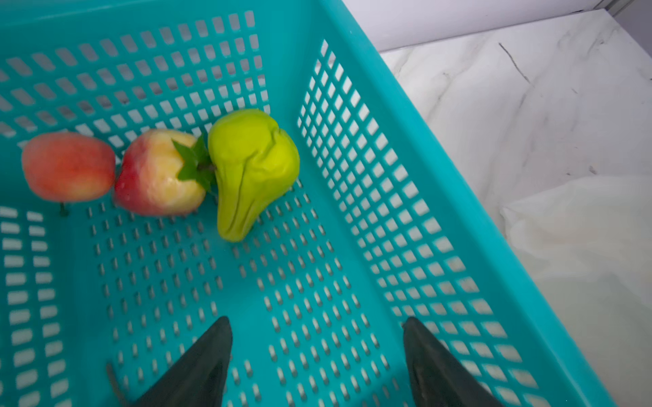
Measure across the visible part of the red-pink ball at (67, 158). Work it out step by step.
Actual size ≈ 4.0 cm
Opposite edges: (66, 132), (71, 201)
Size in pixels = √((71 − 66)² + (201 − 132)²) = 69 px
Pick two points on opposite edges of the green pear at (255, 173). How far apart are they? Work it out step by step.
Actual size ≈ 5.9 cm
Opposite edges: (216, 178), (299, 169)
Size in pixels = √((299 − 216)² + (178 − 169)²) = 83 px
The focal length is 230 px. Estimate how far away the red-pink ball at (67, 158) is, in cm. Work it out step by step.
Distance = focal length × actual size / size in pixels = 230 × 4.0 / 69 = 13.3 cm
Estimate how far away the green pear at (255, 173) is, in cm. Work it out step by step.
Distance = focal length × actual size / size in pixels = 230 × 5.9 / 83 = 16.3 cm
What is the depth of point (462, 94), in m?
0.28
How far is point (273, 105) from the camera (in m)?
0.21
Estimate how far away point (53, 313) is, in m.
0.15
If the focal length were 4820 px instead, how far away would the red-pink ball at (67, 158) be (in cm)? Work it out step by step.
Distance = focal length × actual size / size in pixels = 4820 × 4.0 / 69 = 279.4 cm
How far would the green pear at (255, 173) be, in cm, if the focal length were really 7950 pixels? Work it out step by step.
Distance = focal length × actual size / size in pixels = 7950 × 5.9 / 83 = 565.1 cm
